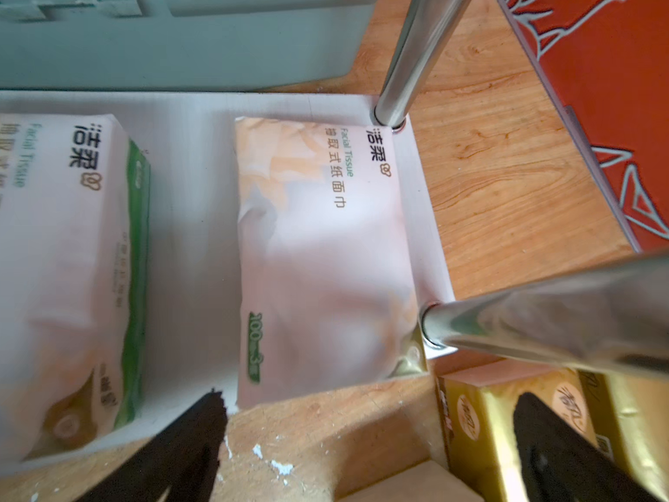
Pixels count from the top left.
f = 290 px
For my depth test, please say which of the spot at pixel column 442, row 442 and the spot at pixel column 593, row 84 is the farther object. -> The spot at pixel column 593, row 84.
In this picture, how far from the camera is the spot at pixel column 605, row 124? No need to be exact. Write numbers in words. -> Fifteen inches.
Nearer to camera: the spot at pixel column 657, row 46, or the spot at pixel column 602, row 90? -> The spot at pixel column 657, row 46.
